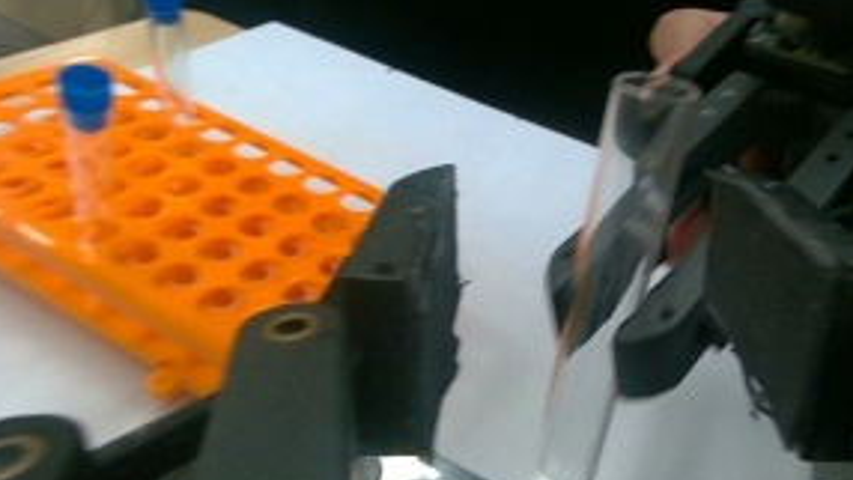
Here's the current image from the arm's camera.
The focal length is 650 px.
Query: If the robot turns its camera a little to the right, does the orange rack located at (231,225) move toward the middle of the view?
(A) no
(B) yes
Result: (A) no
Query: Swinging the camera left or right: which one points it more at the orange rack located at (231,225)?
(A) left
(B) right
Result: (A) left
